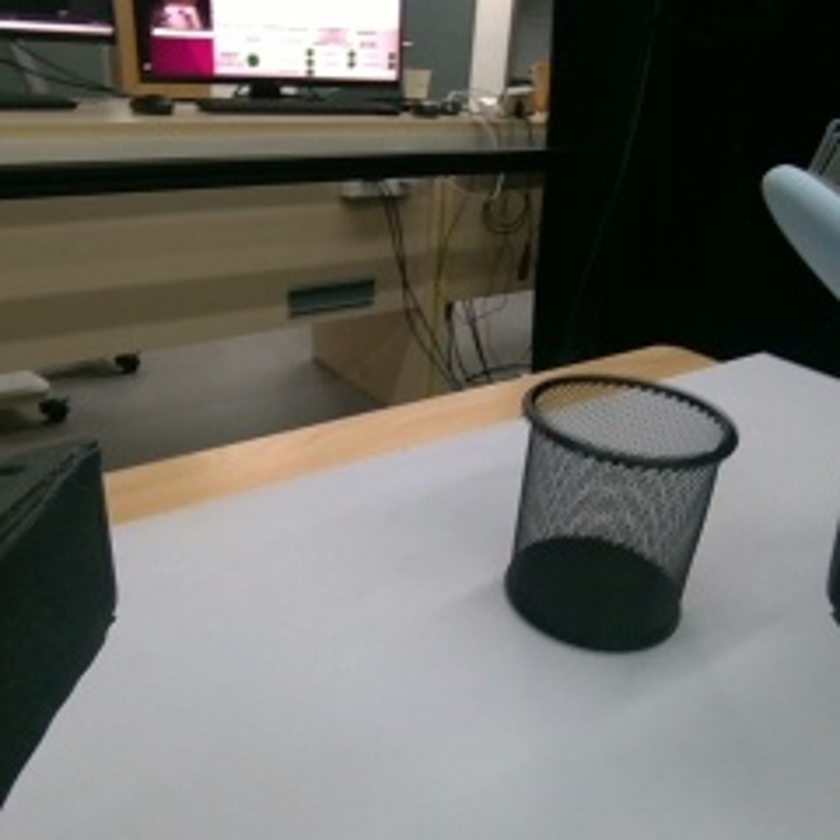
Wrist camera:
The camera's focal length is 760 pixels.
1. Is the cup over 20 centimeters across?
No
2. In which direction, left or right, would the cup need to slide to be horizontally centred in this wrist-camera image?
Left
